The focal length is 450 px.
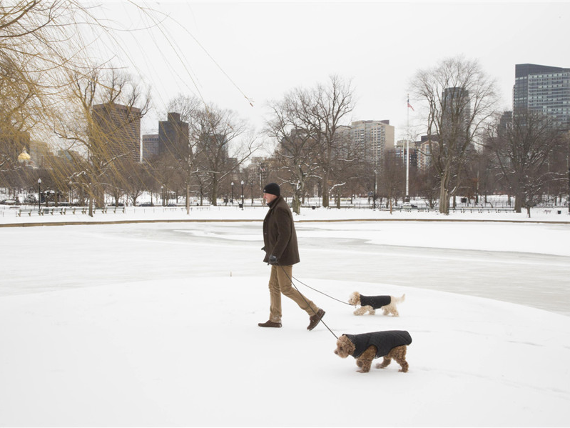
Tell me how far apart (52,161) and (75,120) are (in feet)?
1.58

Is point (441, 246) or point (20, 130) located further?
point (441, 246)

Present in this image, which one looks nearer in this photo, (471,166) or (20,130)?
(20,130)

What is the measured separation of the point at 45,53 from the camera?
322cm

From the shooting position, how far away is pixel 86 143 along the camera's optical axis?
348 cm

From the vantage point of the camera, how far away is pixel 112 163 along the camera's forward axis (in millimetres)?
3655

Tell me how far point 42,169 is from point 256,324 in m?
3.19

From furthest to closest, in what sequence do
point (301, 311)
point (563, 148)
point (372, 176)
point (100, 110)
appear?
point (372, 176), point (563, 148), point (301, 311), point (100, 110)

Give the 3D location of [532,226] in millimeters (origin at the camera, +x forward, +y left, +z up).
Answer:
(31993, -17384, -905)

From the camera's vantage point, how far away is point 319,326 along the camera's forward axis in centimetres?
587

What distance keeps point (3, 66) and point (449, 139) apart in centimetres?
4801

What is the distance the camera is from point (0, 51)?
10.5 ft

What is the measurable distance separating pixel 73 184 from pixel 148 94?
1037 mm

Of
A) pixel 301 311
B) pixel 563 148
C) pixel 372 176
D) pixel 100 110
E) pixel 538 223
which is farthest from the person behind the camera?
pixel 372 176

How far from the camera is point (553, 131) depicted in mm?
53730

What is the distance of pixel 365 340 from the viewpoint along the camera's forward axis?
4.14 meters

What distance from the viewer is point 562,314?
728 centimetres

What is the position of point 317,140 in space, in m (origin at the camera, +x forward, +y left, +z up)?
(49.11, -3.55, 7.96)

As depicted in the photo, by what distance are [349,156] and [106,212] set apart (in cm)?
2597

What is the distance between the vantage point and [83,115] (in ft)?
11.0

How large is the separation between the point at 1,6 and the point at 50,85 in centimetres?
56

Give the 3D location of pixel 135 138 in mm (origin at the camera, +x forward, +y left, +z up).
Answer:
(3656, 1210, 607)
